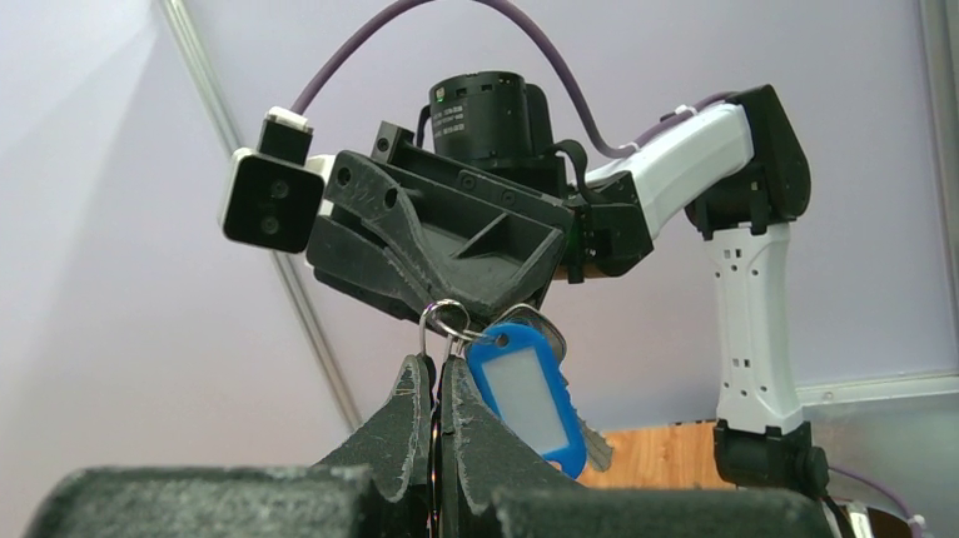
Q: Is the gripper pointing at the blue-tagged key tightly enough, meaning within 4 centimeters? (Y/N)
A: Y.
